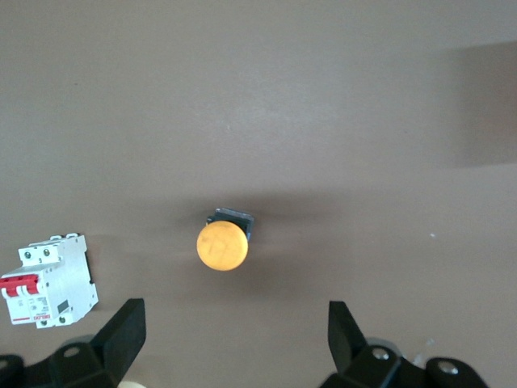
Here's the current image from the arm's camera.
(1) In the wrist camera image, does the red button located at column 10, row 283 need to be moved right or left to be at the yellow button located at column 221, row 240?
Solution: Right
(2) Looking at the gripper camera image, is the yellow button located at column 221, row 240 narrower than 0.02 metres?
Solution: No
